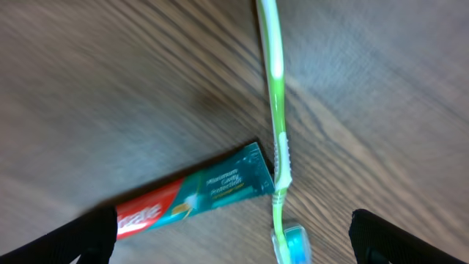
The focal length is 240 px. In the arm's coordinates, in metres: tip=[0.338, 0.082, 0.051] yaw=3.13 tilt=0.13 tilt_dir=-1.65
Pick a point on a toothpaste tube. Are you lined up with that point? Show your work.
Toothpaste tube: at (235, 180)
Spot straight below the gripper: (233, 160)
Error right in the picture ≈ 0.002 m
Error up in the picture ≈ -0.011 m
Picture right, in the arm's axes = (cos(yaw), sin(yaw)) = (cos(3.13), sin(3.13)) = (-1.000, 0.012)
Picture up, in the arm's axes = (-sin(yaw), cos(yaw)) = (-0.012, -1.000)
Move = error right × picture right + error up × picture up = 0.002 × (-1.000, 0.012) + (-0.011) × (-0.012, -1.000) = (-0.002, 0.011) m
Goal = tip + move = (0.338, 0.082) + (-0.002, 0.011) = (0.336, 0.093) m
Length of the move = √((-0.002)² + 0.011²) = 0.011 m
Lined up (within 0.02 m)? 0.011 < 0.02, so yes
